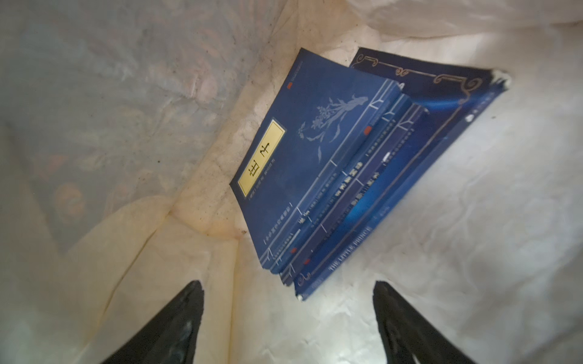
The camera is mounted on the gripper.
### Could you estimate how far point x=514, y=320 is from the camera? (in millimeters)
104 mm

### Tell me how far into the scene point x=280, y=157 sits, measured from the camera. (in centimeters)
20.8 cm

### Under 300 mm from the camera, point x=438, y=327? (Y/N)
Y

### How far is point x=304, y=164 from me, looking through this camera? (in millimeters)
184 mm

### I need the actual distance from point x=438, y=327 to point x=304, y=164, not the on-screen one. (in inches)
5.4 in

